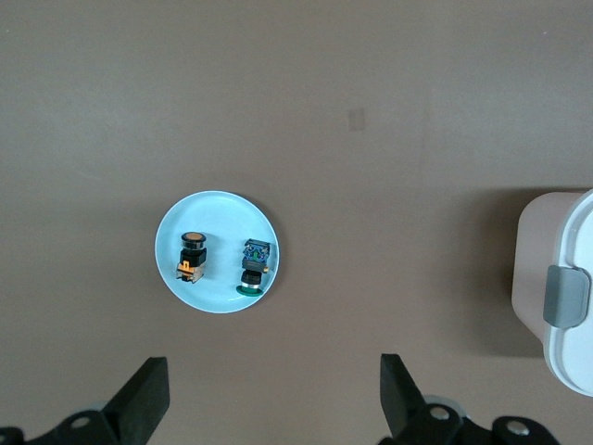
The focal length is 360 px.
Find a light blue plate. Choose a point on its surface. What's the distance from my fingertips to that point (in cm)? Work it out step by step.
Where the fingertips would meet: pixel (276, 362), depth ~ 16.4 cm
Light blue plate: pixel (220, 215), depth ~ 53.2 cm
Ahead = object depth - fingertip depth = 53.2 - 16.4 = 36.8 cm
Right of the fingertips ~ -10.6 cm
Down from the fingertips ~ -7.9 cm
Straight-line distance = sqrt(ahead**2 + right**2 + down**2) = sqrt(36.8**2 + (-10.6)**2 + (-7.9)**2) = 39.1 cm
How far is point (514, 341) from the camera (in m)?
0.539
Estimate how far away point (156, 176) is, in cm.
53.0
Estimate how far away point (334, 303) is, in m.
0.547
